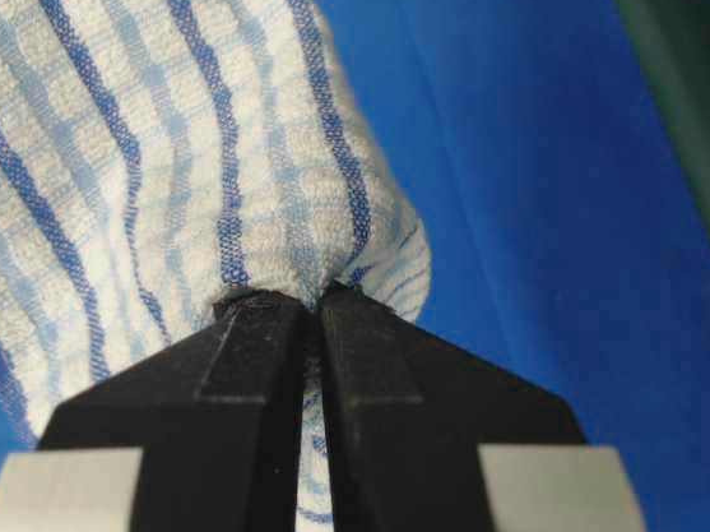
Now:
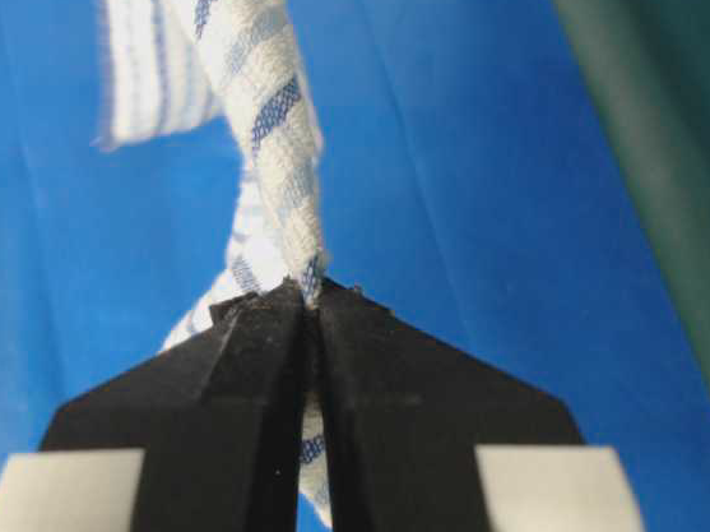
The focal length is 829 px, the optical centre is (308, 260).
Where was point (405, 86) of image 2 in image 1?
[442, 72]
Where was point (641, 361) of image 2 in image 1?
[707, 384]
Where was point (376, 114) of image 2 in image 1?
[409, 103]
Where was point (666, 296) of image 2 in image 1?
out of view
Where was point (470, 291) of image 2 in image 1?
[515, 304]
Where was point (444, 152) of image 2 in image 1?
[485, 147]
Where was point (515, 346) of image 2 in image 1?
[565, 366]
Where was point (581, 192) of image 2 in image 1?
[639, 192]
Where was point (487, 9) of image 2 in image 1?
out of view
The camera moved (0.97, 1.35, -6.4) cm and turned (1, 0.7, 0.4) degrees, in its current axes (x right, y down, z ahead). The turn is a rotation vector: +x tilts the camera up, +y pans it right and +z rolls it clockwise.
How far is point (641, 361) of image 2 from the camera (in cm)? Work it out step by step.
Match in image 1: (707, 384)
Lens distortion: small
Without the rotation = (707, 384) rotated by (-1, -0.7, -0.4) degrees = (697, 395)
Shift in x = 697 - 641 = 56 px
Pixels from centre = 697 - 308 = 389 px
Depth = (focal length * move right - pixels from centre * move ahead) / shift = (829 * 0.97 - 389 * (-6.4)) / 56 = (804.13 - (-2489.6)) / 56 = 3293.73 / 56 = 58.8 cm
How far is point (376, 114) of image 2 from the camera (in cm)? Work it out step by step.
Match in image 1: (409, 103)
Lens distortion: small
Without the rotation = (409, 103) rotated by (-1, -0.7, -0.4) degrees = (397, 117)
Shift in x = 397 - 376 = 21 px
Pixels from centre = 397 - 308 = 89 px
Depth = (focal length * move right - pixels from centre * move ahead) / shift = (829 * 0.97 - 89 * (-6.4)) / 21 = (804.13 - (-569.6)) / 21 = 1373.73 / 21 = 65.4 cm
